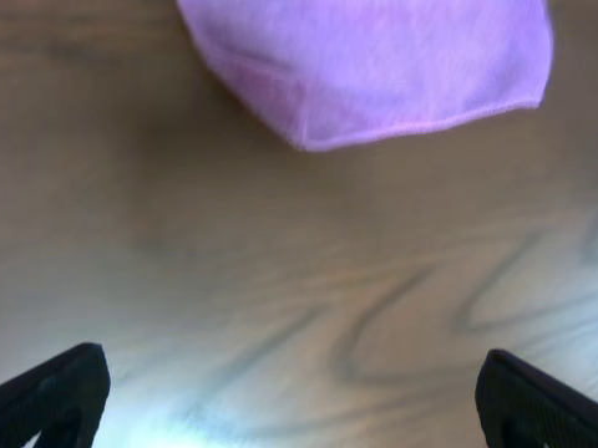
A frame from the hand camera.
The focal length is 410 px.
Query: Estimate how far the spot at column 457, row 79 lies from the spot at column 496, row 24 in the physical scene. I need it in mm.
Result: Roughly 62 millimetres in a straight line.
Query: What's the range from the camera to the spot at column 457, row 79, in mm?
Result: Looks like 301 millimetres.
Query: Depth comparison between the spot at column 257, row 381 and the spot at column 47, row 356: which is farther?
Result: the spot at column 257, row 381
Query: The spot at column 86, row 66 and the spot at column 47, row 356: distance, in mm?
Result: Estimated: 161 millimetres.
Query: ok so the spot at column 86, row 66 and the spot at column 496, row 24, which one is further away from the camera in this shot
Result: The spot at column 496, row 24 is farther.
